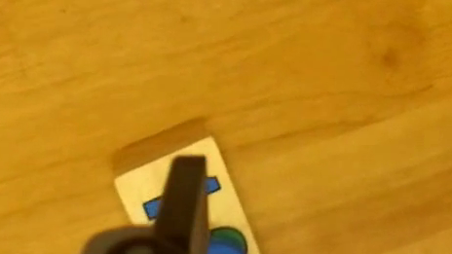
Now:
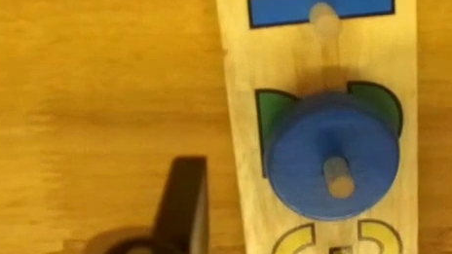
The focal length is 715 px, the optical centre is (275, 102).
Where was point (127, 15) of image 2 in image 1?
[83, 232]
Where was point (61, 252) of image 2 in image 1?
out of view
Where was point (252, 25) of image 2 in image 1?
[150, 217]
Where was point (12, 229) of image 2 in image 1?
out of view
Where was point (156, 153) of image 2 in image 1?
out of view
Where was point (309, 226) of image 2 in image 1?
out of view
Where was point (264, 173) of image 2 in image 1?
out of view
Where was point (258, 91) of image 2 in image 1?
hidden
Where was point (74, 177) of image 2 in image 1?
out of view
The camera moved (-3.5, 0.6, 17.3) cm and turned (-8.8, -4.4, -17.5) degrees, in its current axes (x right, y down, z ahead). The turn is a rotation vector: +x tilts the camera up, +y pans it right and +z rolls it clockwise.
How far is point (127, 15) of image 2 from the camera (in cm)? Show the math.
In image 1: (83, 232)
Lens distortion: small
Corrected for the turn = (83, 232) rotated by (8.8, 4.4, 17.5) degrees = (129, 68)
Parallax in y = 68 - 15 = 53 px
Pixels from centre = 68 - 102 = -34 px
Depth = (focal length × move down - pixels from centre × move ahead) / parallax = (715 × 0.6 - (-34) × 17.3) / 53 = (429 - (-588.2)) / 53 = 1017.2 / 53 = 19.2 cm
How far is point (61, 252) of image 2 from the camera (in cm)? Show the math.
In image 1: out of view, so can't triangulate
Estimated depth ≈ 22.4 cm
